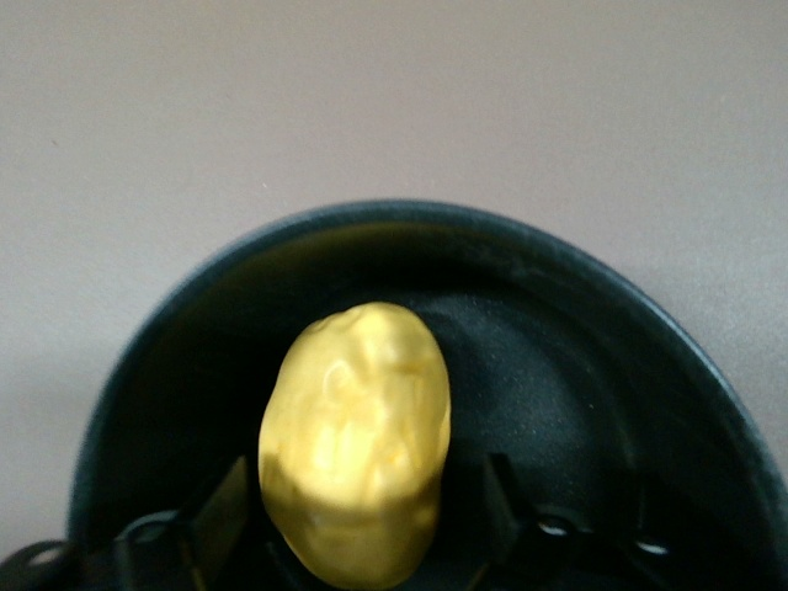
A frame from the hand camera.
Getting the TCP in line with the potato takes 0.3 cm left and 1.9 cm up.
